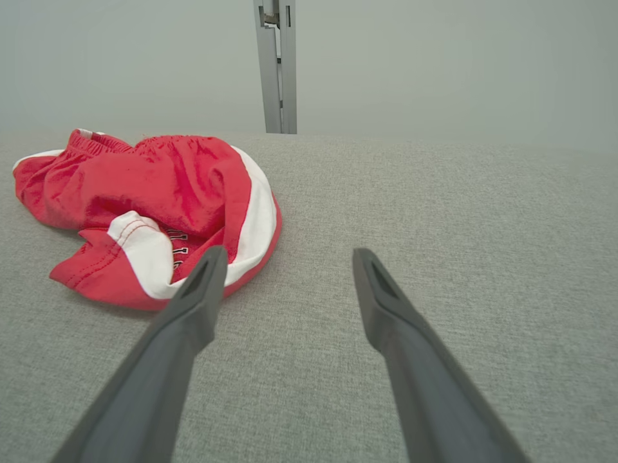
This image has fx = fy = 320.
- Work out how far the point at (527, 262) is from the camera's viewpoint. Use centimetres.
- 24 centimetres
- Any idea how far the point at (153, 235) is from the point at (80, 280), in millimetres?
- 51 millimetres
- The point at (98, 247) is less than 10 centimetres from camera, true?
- no
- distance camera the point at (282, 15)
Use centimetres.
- 60 centimetres
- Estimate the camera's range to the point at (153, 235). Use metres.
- 0.20 metres
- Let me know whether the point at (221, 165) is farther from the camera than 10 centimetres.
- yes
